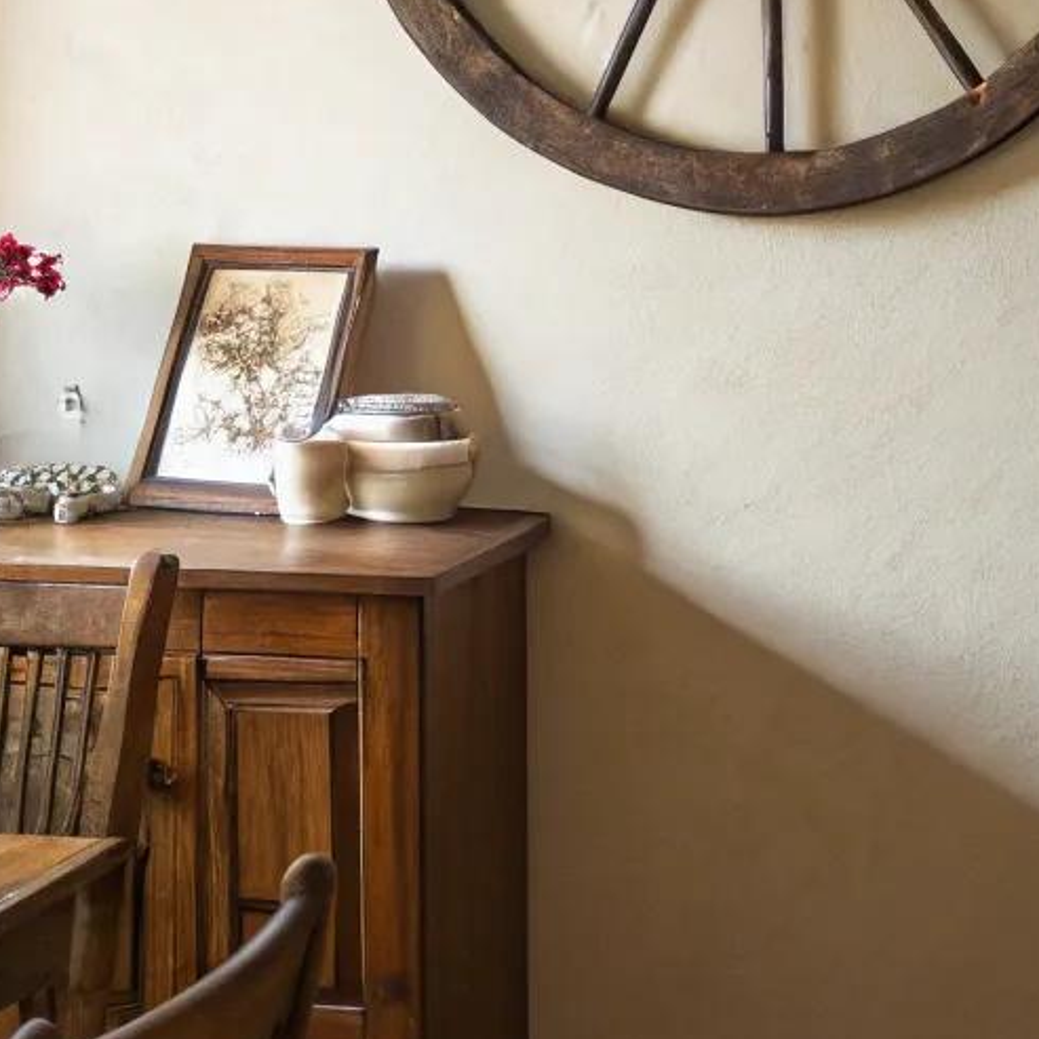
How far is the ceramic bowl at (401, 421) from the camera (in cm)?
323.0
